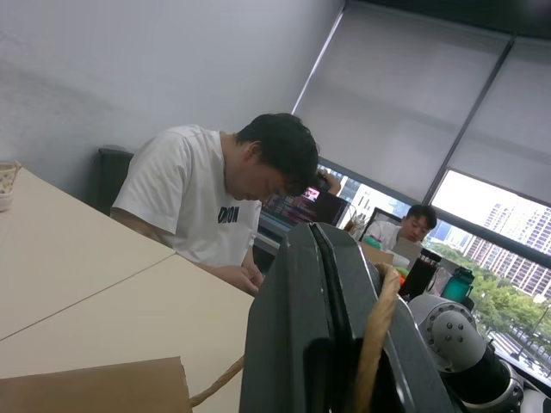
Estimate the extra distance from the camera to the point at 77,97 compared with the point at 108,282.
Looks like 0.393 m.
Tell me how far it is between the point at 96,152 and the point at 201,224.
Around 0.413 m.
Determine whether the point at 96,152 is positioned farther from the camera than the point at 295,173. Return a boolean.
true
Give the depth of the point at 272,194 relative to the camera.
It's about 0.953 m away.
